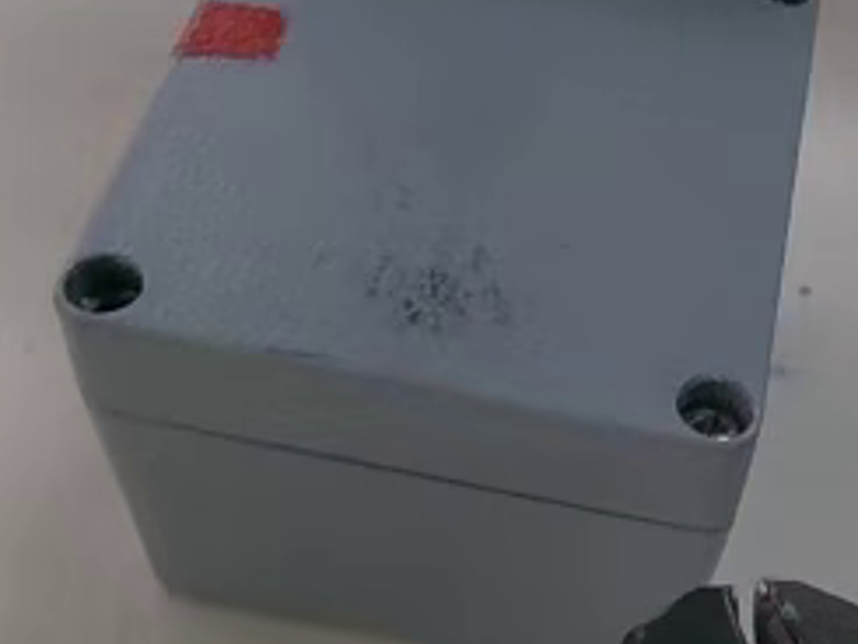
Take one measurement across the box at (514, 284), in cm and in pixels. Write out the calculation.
Physical size: about 7.1 cm
Opposite edges: (104, 204), (770, 335)
Apparent size = sqrt((770 - 104)^2 + (335 - 204)^2) = 679 px
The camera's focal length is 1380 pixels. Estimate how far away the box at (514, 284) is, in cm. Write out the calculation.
Depth = focal length * physical size / apparent size = 1380 * 7.1 / 679 = 14.4 cm
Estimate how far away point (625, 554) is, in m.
0.155
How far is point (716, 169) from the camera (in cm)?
15.4
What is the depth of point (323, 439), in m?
0.145
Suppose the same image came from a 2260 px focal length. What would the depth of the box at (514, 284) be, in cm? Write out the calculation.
Depth = focal length * physical size / apparent size = 2260 * 7.1 / 679 = 23.6 cm
